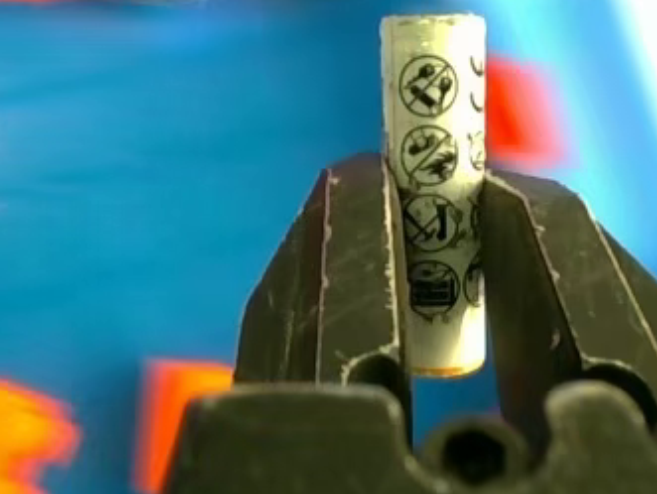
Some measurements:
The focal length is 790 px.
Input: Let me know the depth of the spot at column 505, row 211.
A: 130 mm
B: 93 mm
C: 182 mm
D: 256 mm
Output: B: 93 mm
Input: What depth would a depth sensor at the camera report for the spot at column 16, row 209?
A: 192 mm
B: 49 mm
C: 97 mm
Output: A: 192 mm
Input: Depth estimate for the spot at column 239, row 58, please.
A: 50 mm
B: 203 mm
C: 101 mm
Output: B: 203 mm
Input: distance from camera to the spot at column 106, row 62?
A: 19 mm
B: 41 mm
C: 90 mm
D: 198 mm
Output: D: 198 mm
